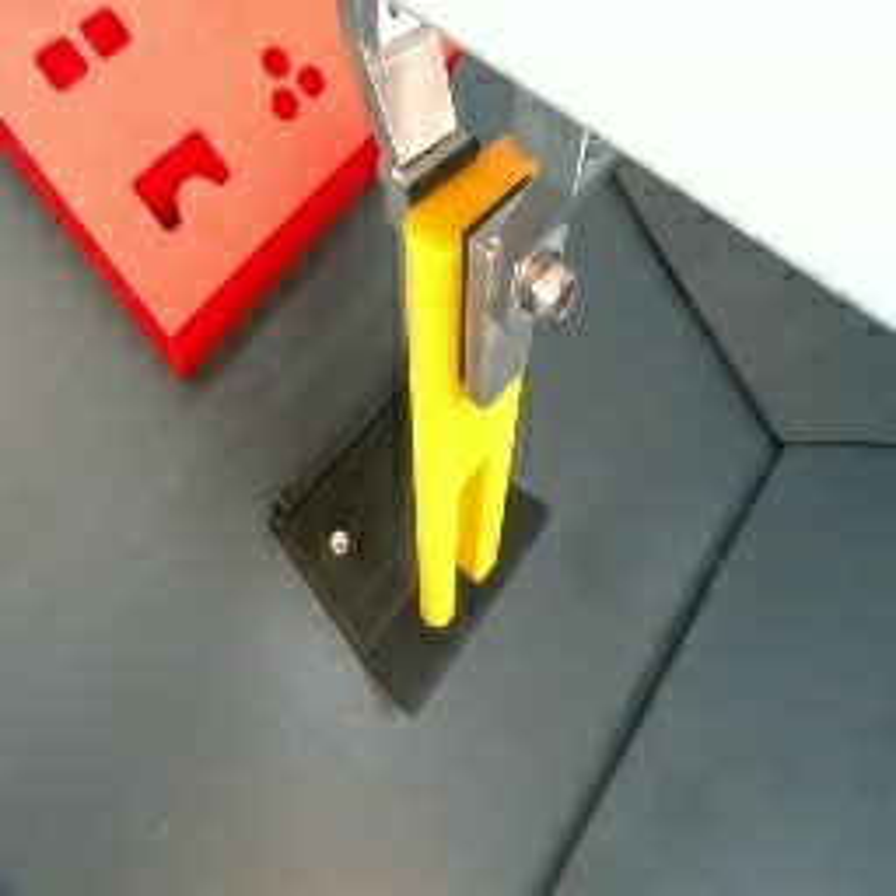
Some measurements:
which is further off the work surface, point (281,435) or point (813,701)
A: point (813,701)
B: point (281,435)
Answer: A
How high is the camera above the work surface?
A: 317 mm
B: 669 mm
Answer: A
